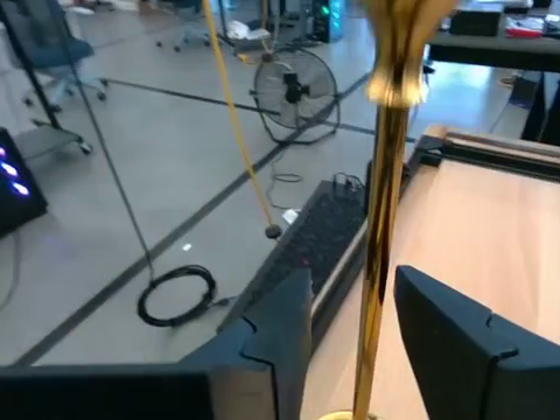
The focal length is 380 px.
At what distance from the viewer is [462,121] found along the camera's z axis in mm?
2352

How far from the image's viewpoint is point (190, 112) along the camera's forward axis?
3.00 meters

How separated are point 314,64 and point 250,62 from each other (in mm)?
1518

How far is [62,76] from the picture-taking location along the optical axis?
3.31 m

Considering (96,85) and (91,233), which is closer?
(91,233)

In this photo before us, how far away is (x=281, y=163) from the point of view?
2.32m

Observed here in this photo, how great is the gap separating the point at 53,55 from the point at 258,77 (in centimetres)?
158.0

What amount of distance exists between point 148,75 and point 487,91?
116.52 inches

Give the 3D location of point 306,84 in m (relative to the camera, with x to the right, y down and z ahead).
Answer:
(0.173, -0.801, 2.421)

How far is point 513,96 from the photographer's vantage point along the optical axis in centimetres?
254.1

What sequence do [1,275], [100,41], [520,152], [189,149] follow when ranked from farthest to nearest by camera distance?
[100,41], [189,149], [1,275], [520,152]

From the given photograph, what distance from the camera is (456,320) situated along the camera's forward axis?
0.07 meters

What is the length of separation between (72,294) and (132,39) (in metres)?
3.97

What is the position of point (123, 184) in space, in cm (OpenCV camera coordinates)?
(-89.5, -14.3, 226.0)

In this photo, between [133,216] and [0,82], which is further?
[0,82]

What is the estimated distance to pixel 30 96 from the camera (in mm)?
3077

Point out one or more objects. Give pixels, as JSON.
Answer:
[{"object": "thin stem", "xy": [376, 268]}]

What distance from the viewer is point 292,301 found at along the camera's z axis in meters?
0.08
